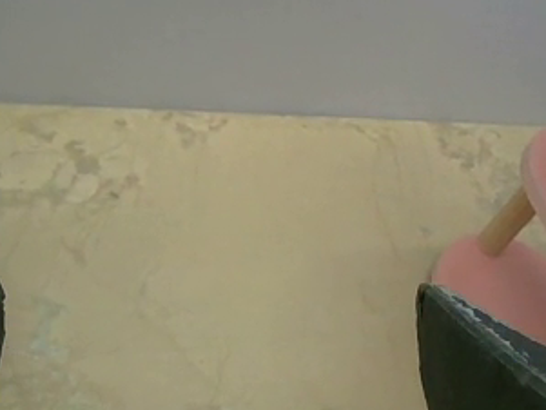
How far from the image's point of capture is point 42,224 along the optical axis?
635 millimetres

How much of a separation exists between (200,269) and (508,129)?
0.536 meters

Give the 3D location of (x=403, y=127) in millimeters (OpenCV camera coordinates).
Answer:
(166, -99, 909)

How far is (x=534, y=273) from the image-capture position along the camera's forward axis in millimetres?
763

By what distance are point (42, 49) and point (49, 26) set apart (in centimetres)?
2.9

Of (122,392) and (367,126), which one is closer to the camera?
(122,392)

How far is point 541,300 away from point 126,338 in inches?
16.74

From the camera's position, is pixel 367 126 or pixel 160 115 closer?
pixel 160 115

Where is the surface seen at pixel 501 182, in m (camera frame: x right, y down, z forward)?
(0.287, -0.029, 0.902)

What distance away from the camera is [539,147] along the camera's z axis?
0.617 m

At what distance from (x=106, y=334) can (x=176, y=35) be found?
0.312 meters

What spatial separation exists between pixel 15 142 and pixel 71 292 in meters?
0.181

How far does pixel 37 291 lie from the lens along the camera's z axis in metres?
0.591

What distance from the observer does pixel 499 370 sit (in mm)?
101

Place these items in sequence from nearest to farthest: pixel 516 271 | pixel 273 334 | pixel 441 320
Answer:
pixel 441 320 < pixel 273 334 < pixel 516 271

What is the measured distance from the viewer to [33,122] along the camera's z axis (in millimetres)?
711

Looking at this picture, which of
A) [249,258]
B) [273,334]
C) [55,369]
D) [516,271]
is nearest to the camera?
[55,369]

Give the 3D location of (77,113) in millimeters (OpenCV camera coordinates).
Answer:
(-208, -97, 739)

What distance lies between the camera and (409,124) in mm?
919

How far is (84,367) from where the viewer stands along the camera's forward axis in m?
0.562

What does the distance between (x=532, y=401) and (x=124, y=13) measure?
25.53 inches

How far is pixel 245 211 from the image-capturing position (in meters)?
0.727

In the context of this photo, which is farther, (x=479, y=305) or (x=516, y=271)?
(x=516, y=271)
